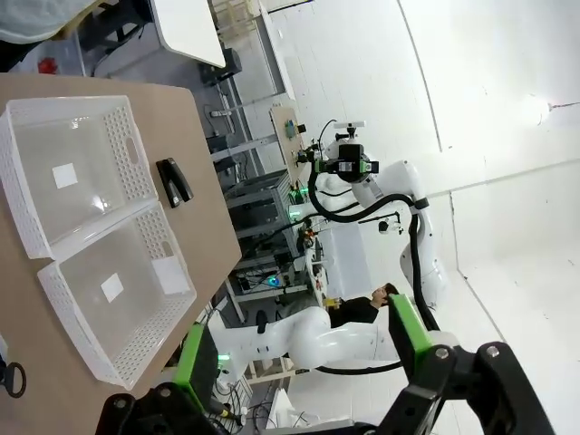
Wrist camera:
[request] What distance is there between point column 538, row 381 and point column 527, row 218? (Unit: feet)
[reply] approx 7.1 feet
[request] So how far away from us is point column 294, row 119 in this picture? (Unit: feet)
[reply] Looks like 8.9 feet.
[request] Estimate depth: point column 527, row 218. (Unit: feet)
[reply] Around 10.6 feet.
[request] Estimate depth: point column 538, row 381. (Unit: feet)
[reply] Close to 6.0 feet.
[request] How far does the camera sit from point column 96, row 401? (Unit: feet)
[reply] 1.3 feet.
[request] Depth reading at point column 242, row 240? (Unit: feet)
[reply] It's 8.9 feet away.
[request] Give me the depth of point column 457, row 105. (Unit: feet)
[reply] Estimated at 10.1 feet.
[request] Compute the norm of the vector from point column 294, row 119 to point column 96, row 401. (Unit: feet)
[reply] Best guess: 8.6 feet.
